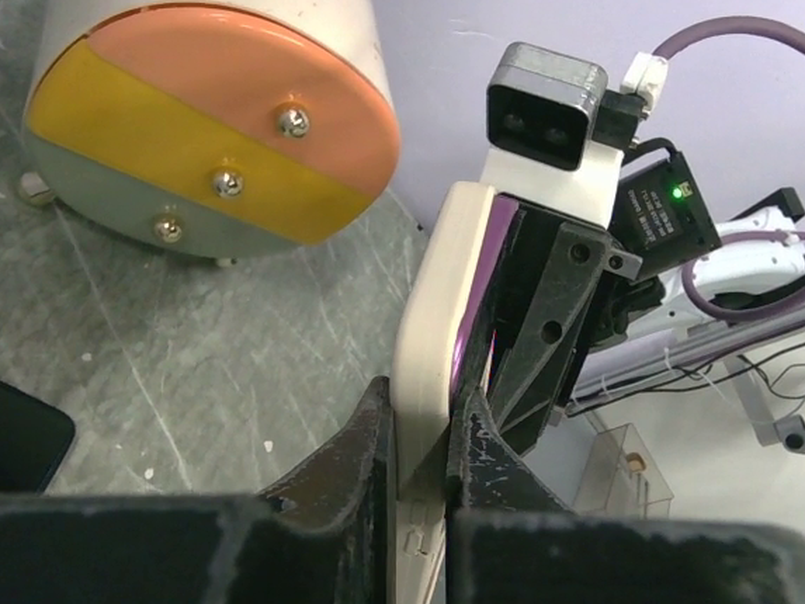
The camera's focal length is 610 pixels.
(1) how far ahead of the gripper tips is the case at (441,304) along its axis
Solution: 0.006 m
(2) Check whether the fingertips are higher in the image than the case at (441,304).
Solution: no
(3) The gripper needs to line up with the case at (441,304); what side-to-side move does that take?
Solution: 0.003 m right
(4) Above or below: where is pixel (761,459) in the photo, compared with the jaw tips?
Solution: below
